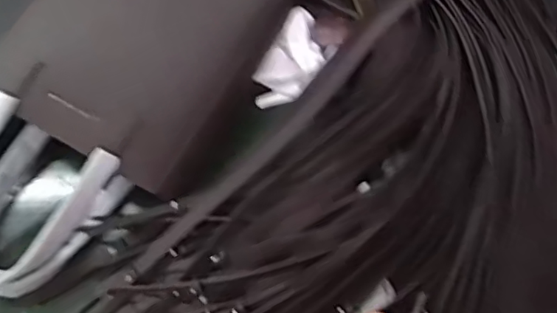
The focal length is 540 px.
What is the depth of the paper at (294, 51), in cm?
79.6
